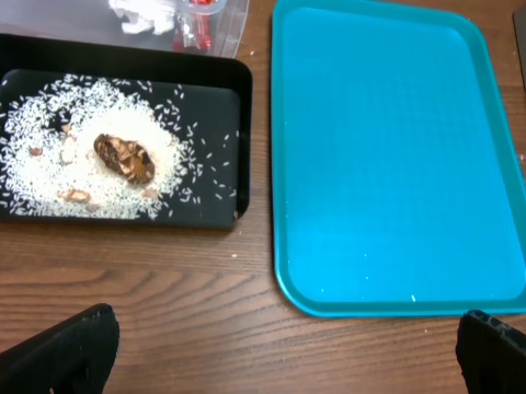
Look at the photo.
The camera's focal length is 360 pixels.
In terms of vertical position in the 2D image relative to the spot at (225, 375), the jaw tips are further up.
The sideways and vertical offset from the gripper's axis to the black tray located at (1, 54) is 0.29 m left and 0.05 m up.
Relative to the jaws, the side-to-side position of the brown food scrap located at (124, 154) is 0.15 m left.
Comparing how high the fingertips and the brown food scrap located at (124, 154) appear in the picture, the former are lower.
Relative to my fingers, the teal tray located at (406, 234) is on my right.
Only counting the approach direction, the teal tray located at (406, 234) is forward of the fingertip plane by 0.26 m.
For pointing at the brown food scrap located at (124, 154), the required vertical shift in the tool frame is down.
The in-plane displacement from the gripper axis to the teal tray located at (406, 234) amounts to 0.13 m right and 0.14 m down.
